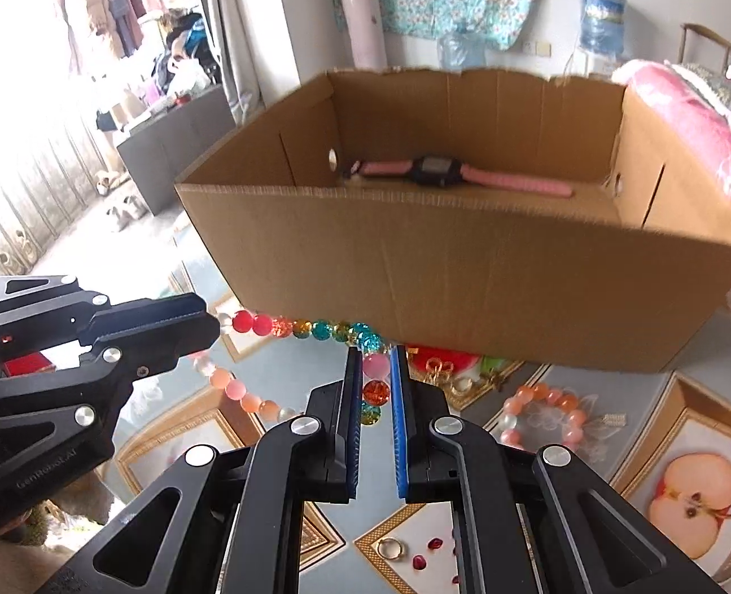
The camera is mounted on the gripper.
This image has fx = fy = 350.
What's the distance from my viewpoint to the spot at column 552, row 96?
Roughly 226 mm from the viewpoint.
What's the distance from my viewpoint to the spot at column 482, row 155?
Roughly 289 mm from the viewpoint.
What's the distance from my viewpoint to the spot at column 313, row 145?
Roughly 279 mm from the viewpoint.
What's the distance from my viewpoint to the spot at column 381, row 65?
Roughly 1629 mm from the viewpoint.
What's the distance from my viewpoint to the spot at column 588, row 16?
Roughly 983 mm from the viewpoint.
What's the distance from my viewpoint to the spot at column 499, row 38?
Roughly 1362 mm from the viewpoint.
